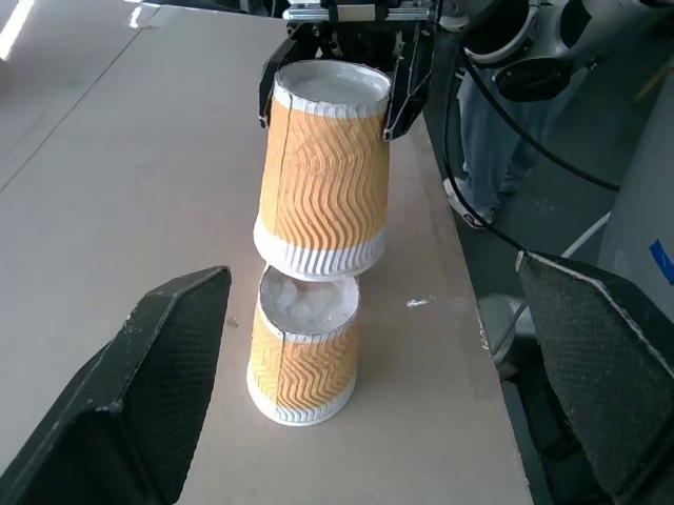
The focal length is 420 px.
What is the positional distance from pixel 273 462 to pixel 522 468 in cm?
14.4

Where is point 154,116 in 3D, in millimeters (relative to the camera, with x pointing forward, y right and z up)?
(440, -195, 145)

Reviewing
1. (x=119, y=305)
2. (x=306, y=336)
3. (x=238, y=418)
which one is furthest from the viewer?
(x=119, y=305)

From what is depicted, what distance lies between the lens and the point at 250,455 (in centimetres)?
22.5

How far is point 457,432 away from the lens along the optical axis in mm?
249

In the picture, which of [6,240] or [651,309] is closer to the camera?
[651,309]

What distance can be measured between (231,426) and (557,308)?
0.20 m

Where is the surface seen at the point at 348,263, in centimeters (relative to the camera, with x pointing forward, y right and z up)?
(19.9, 0.5, -0.5)

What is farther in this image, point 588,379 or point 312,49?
point 312,49

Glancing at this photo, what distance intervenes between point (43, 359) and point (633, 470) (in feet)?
0.95

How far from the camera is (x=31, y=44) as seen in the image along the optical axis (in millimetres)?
513

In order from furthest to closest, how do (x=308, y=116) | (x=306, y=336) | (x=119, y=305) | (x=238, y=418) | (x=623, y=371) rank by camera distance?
(x=119, y=305)
(x=238, y=418)
(x=306, y=336)
(x=308, y=116)
(x=623, y=371)

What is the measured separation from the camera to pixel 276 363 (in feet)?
0.69

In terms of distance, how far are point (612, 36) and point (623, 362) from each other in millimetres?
351

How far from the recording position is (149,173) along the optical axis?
378 millimetres

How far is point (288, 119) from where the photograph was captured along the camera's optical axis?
169 mm

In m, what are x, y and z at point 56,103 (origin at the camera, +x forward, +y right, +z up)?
(0.435, -0.297, 0.158)

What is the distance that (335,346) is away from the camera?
0.20 metres

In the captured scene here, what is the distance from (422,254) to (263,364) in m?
0.18

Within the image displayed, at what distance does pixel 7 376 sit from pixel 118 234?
12.3 centimetres

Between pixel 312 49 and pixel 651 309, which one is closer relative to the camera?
pixel 651 309

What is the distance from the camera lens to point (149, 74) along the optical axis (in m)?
0.50

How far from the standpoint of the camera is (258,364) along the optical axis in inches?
8.90
